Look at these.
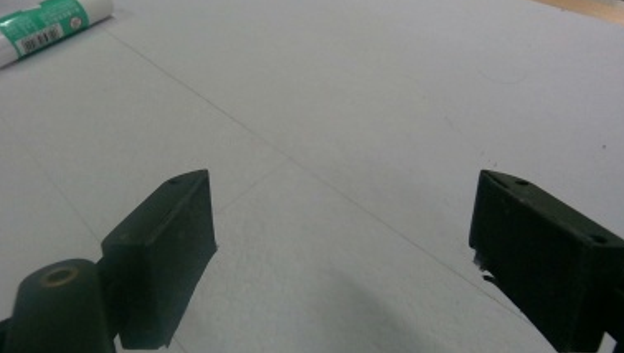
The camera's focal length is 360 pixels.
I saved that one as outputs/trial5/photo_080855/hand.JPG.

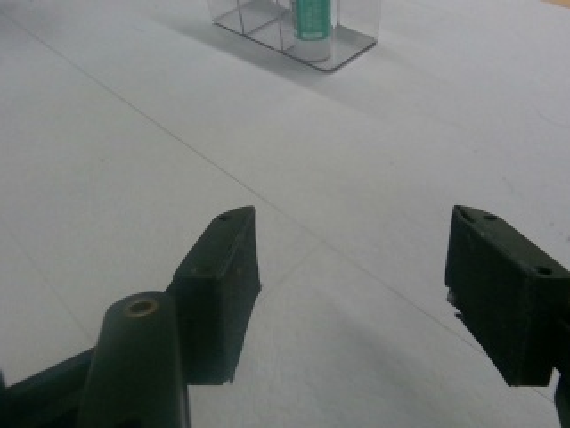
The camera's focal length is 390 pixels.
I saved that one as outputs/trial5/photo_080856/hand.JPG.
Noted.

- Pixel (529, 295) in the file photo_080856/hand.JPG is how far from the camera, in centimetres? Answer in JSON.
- {"result_cm": 6.7}
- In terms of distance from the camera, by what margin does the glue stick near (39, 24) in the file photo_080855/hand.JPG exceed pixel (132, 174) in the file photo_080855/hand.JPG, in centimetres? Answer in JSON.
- {"result_cm": 6.0}
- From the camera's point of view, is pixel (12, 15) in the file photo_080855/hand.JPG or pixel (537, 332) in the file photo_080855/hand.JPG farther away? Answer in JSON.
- {"result": "pixel (12, 15) in the file photo_080855/hand.JPG"}
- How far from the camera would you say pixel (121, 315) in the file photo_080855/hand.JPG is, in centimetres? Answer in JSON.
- {"result_cm": 6.7}
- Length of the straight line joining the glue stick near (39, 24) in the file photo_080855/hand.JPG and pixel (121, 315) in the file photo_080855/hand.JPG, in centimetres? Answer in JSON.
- {"result_cm": 26.3}
